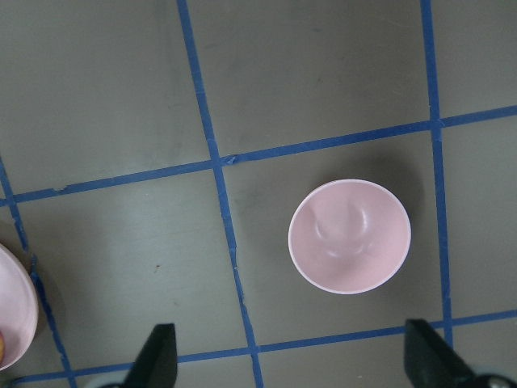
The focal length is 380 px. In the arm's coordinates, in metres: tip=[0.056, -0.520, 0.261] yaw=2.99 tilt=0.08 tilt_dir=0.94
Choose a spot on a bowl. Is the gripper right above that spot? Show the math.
Bowl: pixel (349, 238)
Going straight down, the gripper lands at: (281, 205)
Error right in the picture: about 0.075 m
Error up in the picture: about -0.038 m
Picture right, in the arm's axes = (cos(yaw), sin(yaw)) = (cos(2.99), sin(2.99)) = (-0.989, 0.151)
Picture up, in the arm's axes = (-sin(yaw), cos(yaw)) = (-0.151, -0.989)
Move = error right * picture right + error up * picture up = 0.075 * (-0.989, 0.151) + (-0.038) * (-0.151, -0.989) = (-0.068, 0.049) m
Goal = tip + move = (0.056, -0.520) + (-0.068, 0.049) = (-0.012, -0.471) m
Length of the move = sqrt((-0.068)^2 + 0.049^2) = 0.084 m
Lined up (within 0.02 m)? 0.084 >= 0.02, so no
